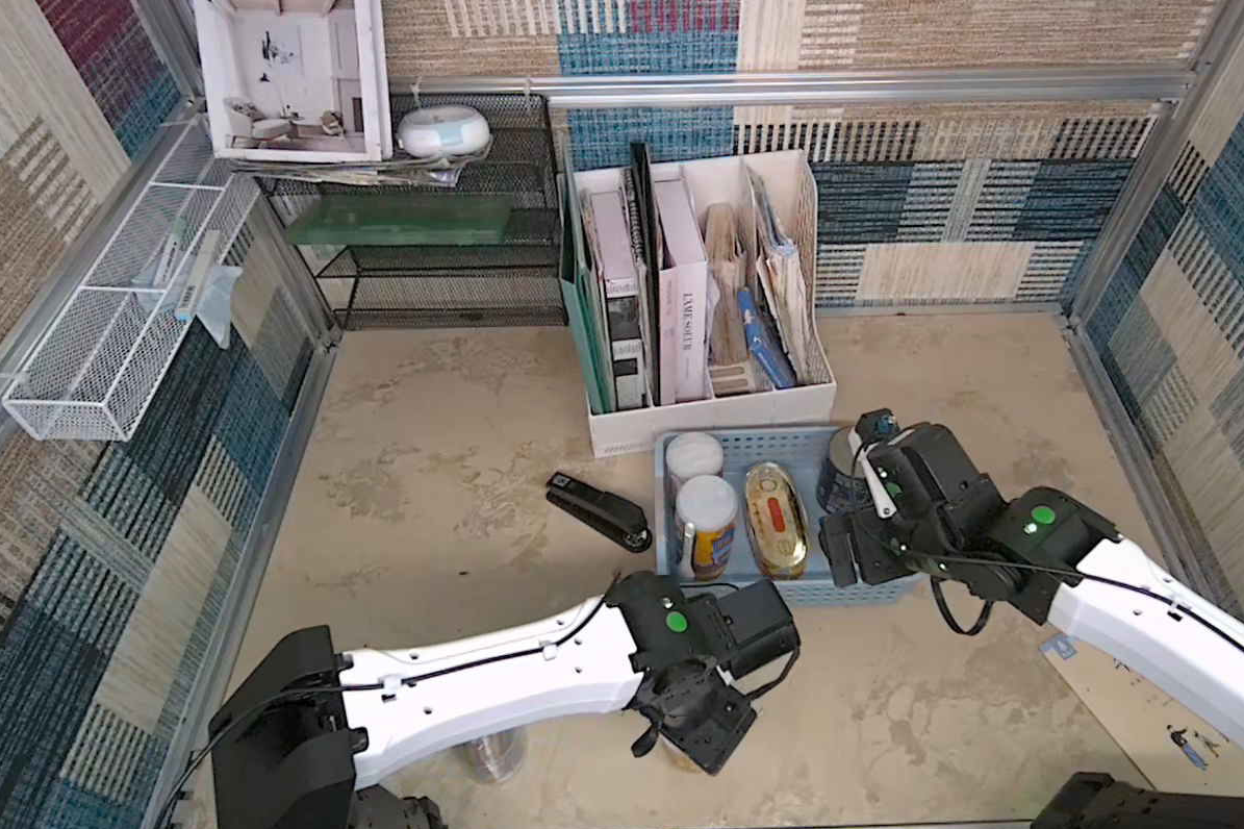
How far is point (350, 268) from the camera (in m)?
1.17
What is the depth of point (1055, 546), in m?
0.53
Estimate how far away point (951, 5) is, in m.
0.91
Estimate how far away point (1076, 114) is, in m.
1.02
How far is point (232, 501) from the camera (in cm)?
101.8
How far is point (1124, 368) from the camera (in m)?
1.17
